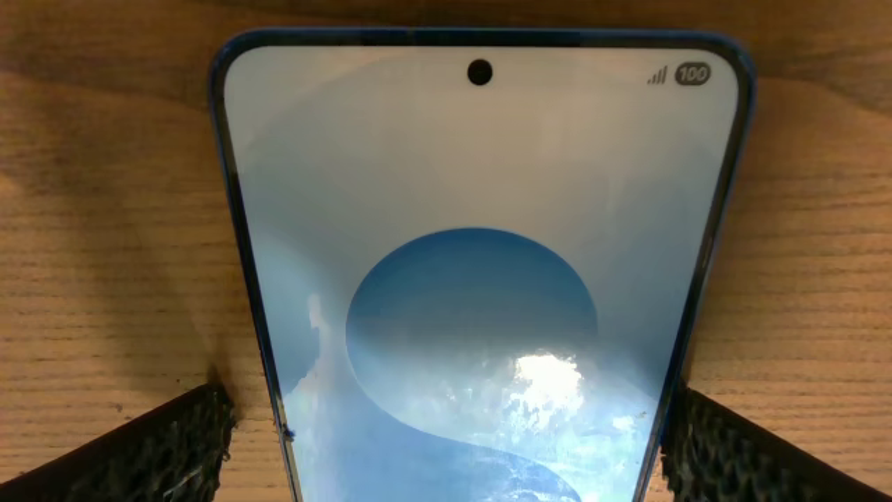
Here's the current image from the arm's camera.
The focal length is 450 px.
Prompt: Gripper-to-phone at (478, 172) alignment offset, please. [mm] No need to be exact. Just the number. Use signs: + is right and up.
Response: (5, 53)

